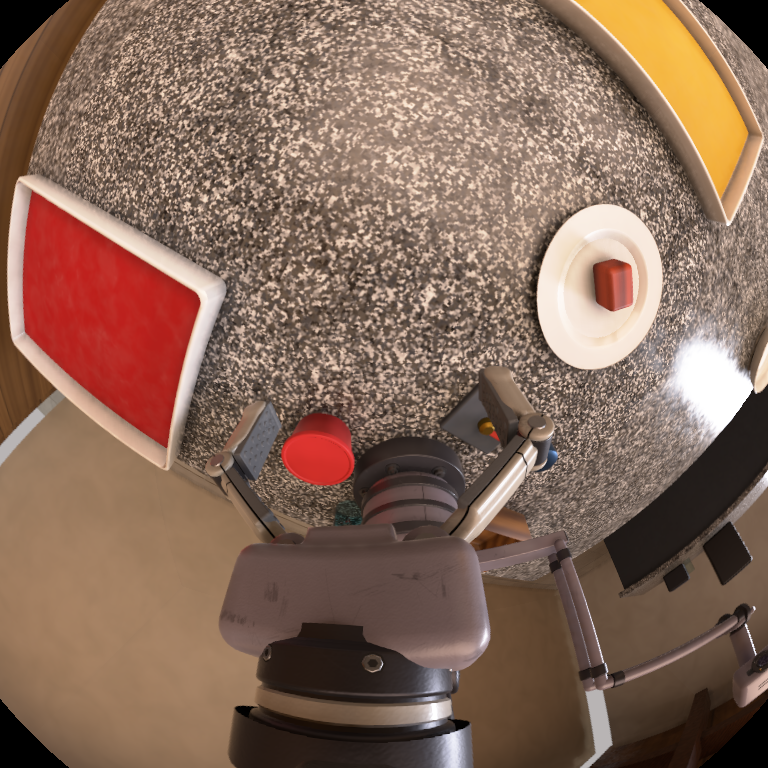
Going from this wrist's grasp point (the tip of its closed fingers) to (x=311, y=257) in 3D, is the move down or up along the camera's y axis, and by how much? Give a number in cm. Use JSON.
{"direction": "up", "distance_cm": 16.5}

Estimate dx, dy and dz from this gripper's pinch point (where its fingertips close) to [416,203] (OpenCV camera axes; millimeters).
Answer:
(43, -221, 181)

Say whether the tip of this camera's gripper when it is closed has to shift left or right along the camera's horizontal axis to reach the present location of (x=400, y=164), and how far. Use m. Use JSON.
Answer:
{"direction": "right", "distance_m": 0.024}

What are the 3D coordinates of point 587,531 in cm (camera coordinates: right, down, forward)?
(65.9, 47.8, 73.1)

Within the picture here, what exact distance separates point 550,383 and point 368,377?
296 mm

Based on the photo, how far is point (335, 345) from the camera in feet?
1.344

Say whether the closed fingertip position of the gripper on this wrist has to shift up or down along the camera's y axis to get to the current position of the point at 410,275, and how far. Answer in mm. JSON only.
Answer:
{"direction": "up", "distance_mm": 143}

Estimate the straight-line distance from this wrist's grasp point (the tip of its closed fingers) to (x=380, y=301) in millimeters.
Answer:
272

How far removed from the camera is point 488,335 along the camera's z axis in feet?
1.310

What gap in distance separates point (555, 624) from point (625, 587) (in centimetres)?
266.9

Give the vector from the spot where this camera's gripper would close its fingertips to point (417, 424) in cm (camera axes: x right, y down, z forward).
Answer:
(5.9, 6.0, 35.3)

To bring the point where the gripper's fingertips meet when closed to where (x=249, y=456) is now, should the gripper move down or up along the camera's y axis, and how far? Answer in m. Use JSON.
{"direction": "down", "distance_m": 0.022}

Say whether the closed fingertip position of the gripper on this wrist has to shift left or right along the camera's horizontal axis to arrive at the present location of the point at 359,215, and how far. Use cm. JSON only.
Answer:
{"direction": "left", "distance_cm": 2.4}

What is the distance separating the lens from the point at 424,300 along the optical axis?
0.375 m

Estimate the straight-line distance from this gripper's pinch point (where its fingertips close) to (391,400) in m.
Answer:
0.329

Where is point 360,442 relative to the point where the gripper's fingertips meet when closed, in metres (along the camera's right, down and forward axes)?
(-0.035, 0.094, 0.374)

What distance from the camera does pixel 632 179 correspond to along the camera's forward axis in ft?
0.838

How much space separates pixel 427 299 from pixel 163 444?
22.92 inches

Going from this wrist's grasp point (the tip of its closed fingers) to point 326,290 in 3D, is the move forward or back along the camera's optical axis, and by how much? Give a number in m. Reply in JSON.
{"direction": "forward", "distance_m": 0.239}

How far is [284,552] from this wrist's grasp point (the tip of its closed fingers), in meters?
0.082
